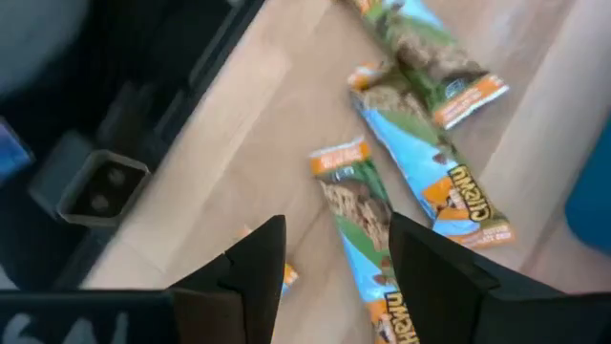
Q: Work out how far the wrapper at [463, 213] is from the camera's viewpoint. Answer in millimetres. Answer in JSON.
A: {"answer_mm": 179}
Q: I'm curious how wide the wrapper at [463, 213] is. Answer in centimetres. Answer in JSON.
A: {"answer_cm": 3.4}
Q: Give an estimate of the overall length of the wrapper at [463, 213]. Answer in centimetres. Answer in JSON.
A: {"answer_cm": 13.7}
